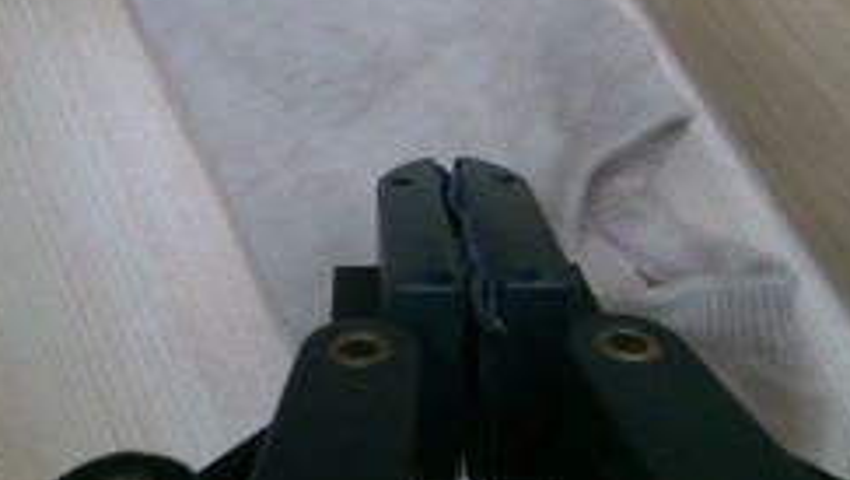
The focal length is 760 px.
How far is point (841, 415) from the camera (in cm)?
13.4
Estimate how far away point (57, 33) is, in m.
0.17
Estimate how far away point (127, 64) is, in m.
0.17
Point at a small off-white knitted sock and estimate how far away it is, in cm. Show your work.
Location: (372, 33)
Endpoints: (257, 265), (638, 29)
Size in the image = sqrt((638 - 257)^2 + (265 - 29)^2) = 448 px
Physical size ≈ 9.0 cm
Distance = focal length * physical size / size in the image = 760 * 9.0 / 448 = 15.3 cm
